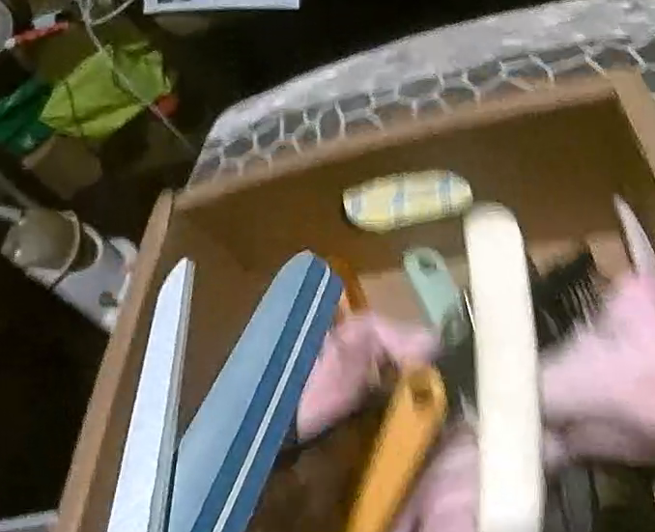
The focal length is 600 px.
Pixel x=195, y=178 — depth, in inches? 18.6 inches
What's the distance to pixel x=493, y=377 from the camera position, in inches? 6.5 inches
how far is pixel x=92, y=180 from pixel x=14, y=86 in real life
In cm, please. 35.0 centimeters
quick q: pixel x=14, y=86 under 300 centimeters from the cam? yes
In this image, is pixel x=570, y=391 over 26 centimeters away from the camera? no
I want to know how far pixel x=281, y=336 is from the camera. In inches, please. 5.2 inches
